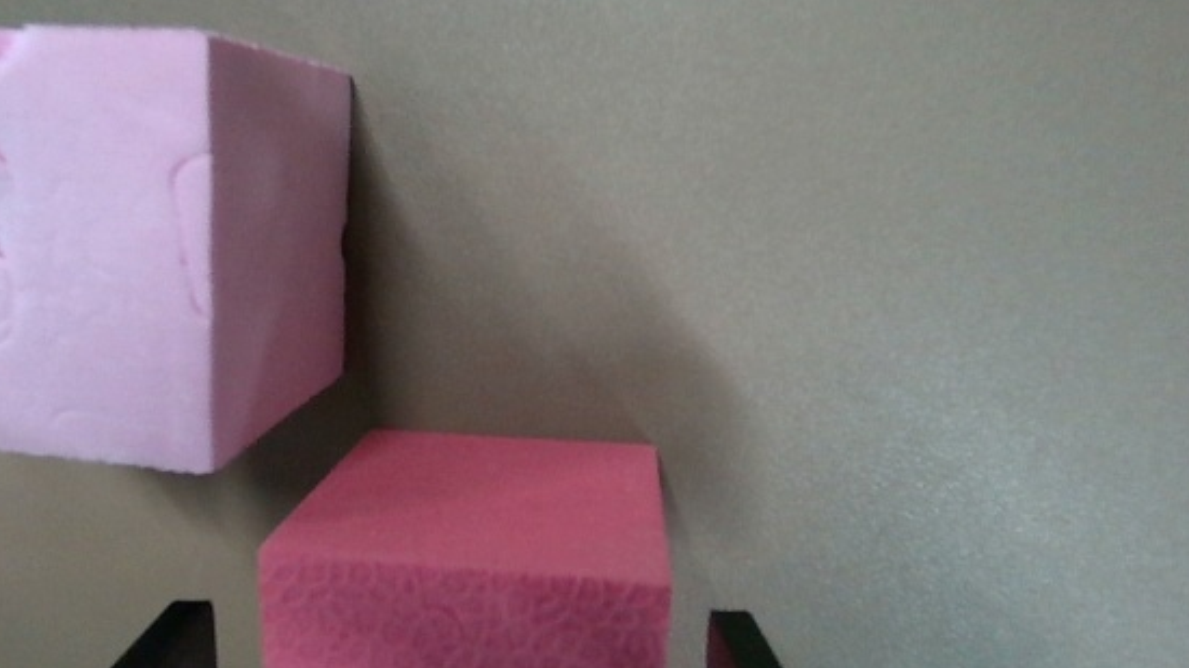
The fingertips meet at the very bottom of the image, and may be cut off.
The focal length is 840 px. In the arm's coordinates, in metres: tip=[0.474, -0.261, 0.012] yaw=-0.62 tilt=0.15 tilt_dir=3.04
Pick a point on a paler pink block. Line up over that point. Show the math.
Paler pink block: pixel (78, 271)
Spot straight below the gripper: (462, 652)
Error right in the picture ≈ -0.044 m
Error up in the picture ≈ 0.079 m
Picture right, in the arm's axes = (cos(yaw), sin(yaw)) = (cos(-0.62), sin(-0.62)) = (0.814, -0.581)
Picture up, in the arm's axes = (-sin(yaw), cos(yaw)) = (0.581, 0.814)
Move = error right × picture right + error up × picture up = -0.044 × (0.814, -0.581) + 0.079 × (0.581, 0.814) = (0.010, 0.090) m
Goal = tip + move = (0.474, -0.261) + (0.010, 0.090) = (0.484, -0.171) m
Length of the move = √(0.010² + 0.090²) = 0.091 m
Lined up to begin with (within 0.02 m)? 0.091 ≥ 0.02, so no
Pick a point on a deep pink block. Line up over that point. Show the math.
Deep pink block: pixel (468, 638)
Spot straight below the gripper: (462, 652)
Error right in the picture ≈ 0.009 m
Error up in the picture ≈ 0.026 m
Picture right, in the arm's axes = (cos(yaw), sin(yaw)) = (cos(-0.62), sin(-0.62)) = (0.814, -0.581)
Picture up, in the arm's axes = (-sin(yaw), cos(yaw)) = (0.581, 0.814)
Move = error right × picture right + error up × picture up = 0.009 × (0.814, -0.581) + 0.026 × (0.581, 0.814) = (0.022, 0.016) m
Goal = tip + move = (0.474, -0.261) + (0.022, 0.016) = (0.496, -0.245) m
Length of the move = √(0.022² + 0.016²) = 0.027 m
Lined up to begin with (within 0.02 m)? 0.027 ≥ 0.02, so no
